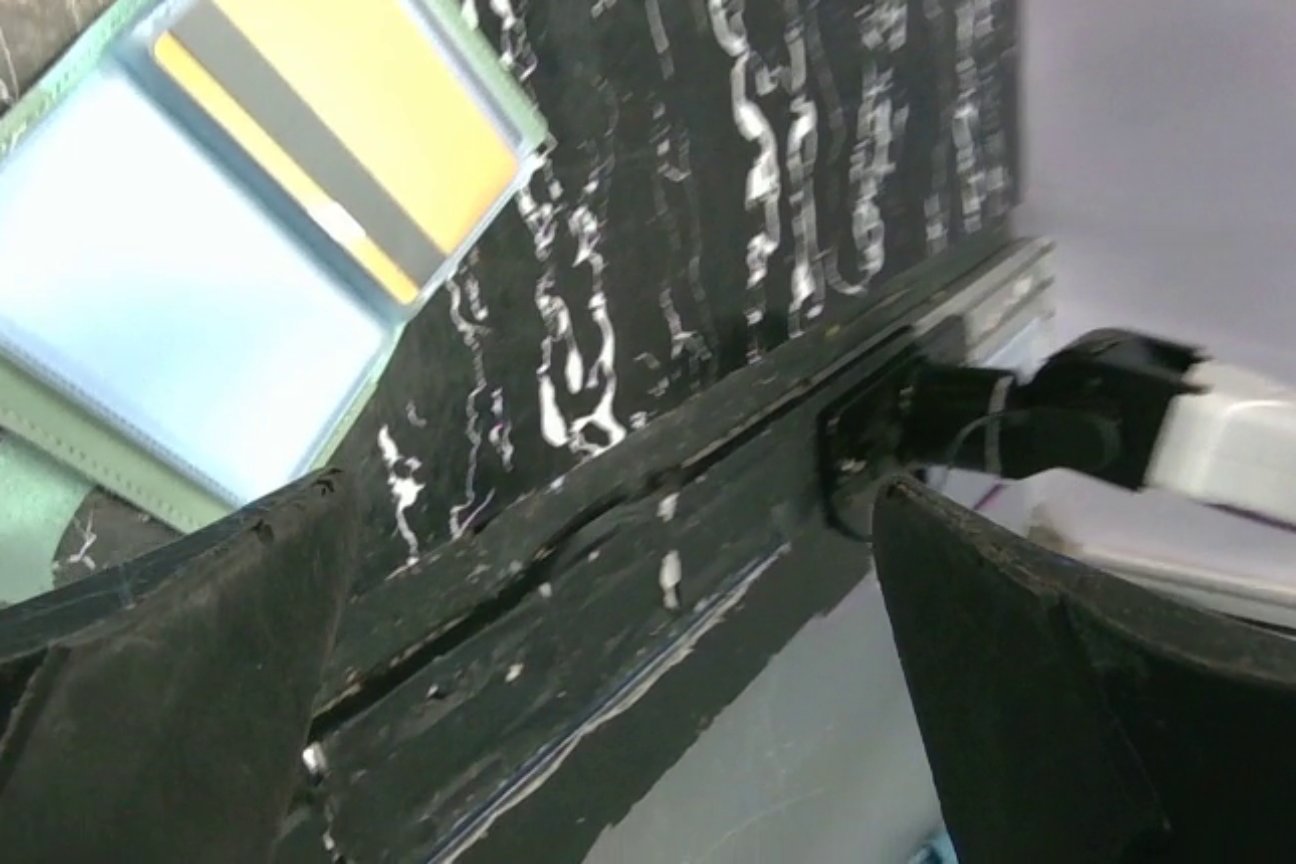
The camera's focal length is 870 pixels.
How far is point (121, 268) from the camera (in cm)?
18.3
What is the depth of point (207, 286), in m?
0.198
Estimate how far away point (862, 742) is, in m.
0.545
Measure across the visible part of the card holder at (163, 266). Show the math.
Real size ≈ 15.1 cm
Edges: (17, 430), (455, 2)
Size in the image = sqrt((455 - 17)^2 + (430 - 2)^2) = 612 px
